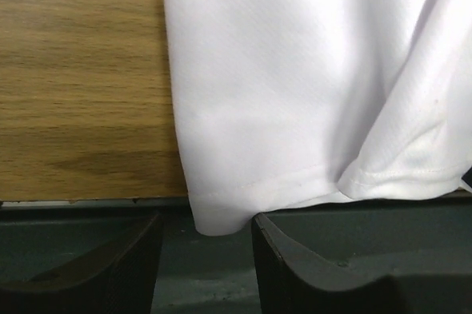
The lateral move that lines the hand up with the white cloth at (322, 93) is 2.0 in to the right.
Looking down the gripper's axis, the fingertips are behind the white cloth by 1.4 in.
